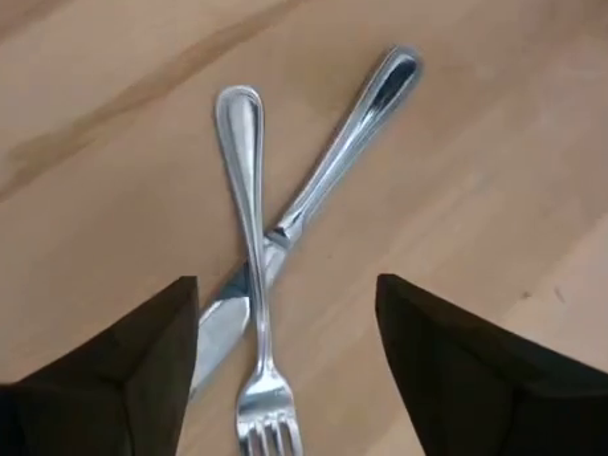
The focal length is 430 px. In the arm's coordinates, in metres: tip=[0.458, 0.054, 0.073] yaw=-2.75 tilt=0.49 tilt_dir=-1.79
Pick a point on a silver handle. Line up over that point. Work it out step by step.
Silver handle: pixel (392, 80)
Going straight down, the gripper lands at: (217, 269)
Error right in the image ≈ 0.081 m
Error up in the image ≈ 0.087 m
Image right, in the arm's axes = (cos(yaw), sin(yaw)) = (cos(-2.75), sin(-2.75)) = (-0.924, -0.382)
Image up, in the arm's axes = (-sin(yaw), cos(yaw)) = (0.382, -0.924)
Move = error right × image right + error up × image up = 0.081 × (-0.924, -0.382) + 0.087 × (0.382, -0.924) = (-0.042, -0.111) m
Target = tip + move = (0.458, 0.054) + (-0.042, -0.111) = (0.416, -0.057) m
Length of the move = √((-0.042)² + (-0.111)²) = 0.119 m
Lined up before the move (within 0.02 m)? 0.119 ≥ 0.02, so no
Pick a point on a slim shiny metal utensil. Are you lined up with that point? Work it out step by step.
Slim shiny metal utensil: pixel (224, 318)
Going straight down, the gripper lands at: (217, 269)
Error right in the image ≈ 0.004 m
Error up in the image ≈ -0.020 m
Image right, in the arm's axes = (cos(yaw), sin(yaw)) = (cos(-2.75), sin(-2.75)) = (-0.924, -0.382)
Image up, in the arm's axes = (-sin(yaw), cos(yaw)) = (0.382, -0.924)
Move = error right × image right + error up × image up = 0.004 × (-0.924, -0.382) + (-0.020) × (0.382, -0.924) = (-0.011, 0.017) m
Target = tip + move = (0.458, 0.054) + (-0.011, 0.017) = (0.447, 0.071) m
Length of the move = √((-0.011)² + 0.017²) = 0.02025 m
Lined up (within 0.02 m)? 0.02025 ≥ 0.02, so no
